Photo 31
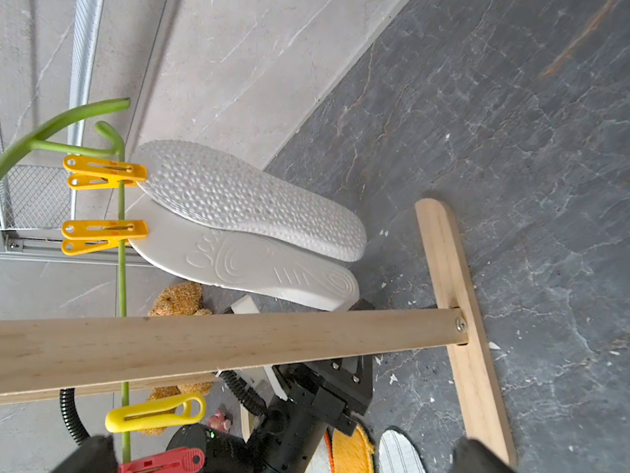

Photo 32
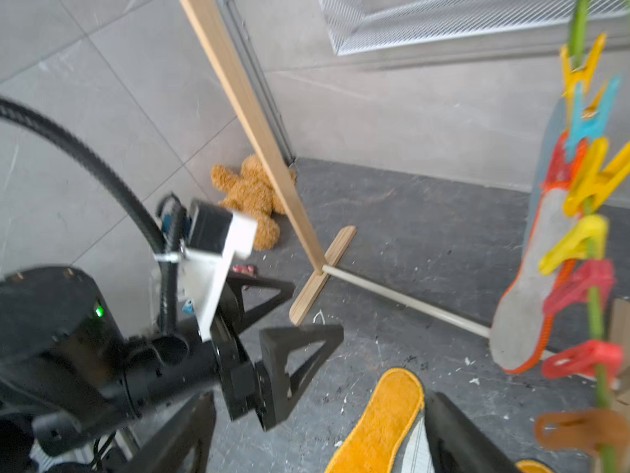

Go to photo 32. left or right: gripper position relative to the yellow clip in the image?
left
